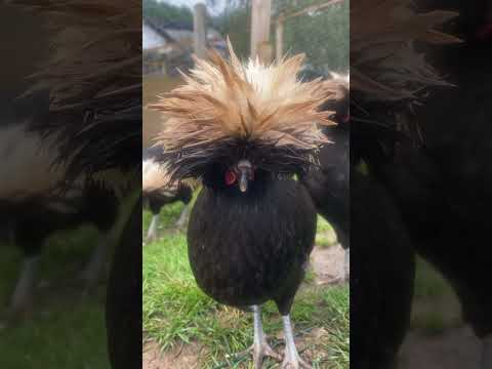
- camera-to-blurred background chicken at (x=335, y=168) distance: 28.9 inches.
